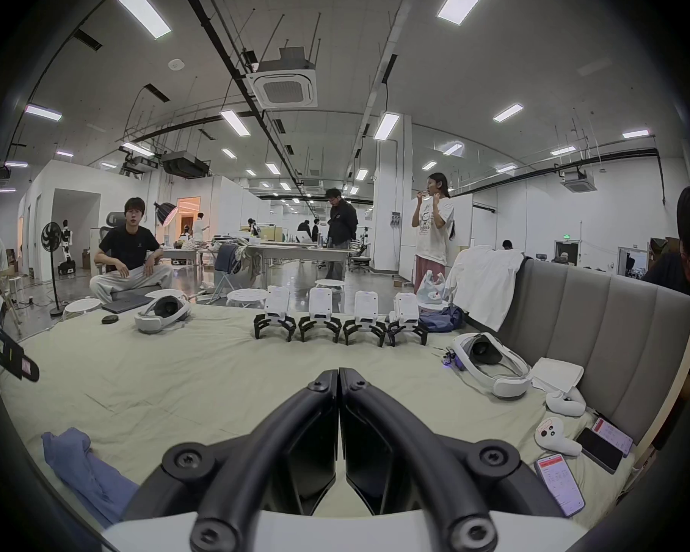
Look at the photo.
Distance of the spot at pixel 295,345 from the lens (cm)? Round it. Close to 71 centimeters.
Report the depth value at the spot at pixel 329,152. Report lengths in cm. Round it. Depth: 721 centimeters.
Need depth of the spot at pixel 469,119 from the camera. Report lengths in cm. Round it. Depth: 474 centimeters.
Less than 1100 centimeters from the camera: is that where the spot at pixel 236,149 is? yep
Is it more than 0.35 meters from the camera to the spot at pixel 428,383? yep
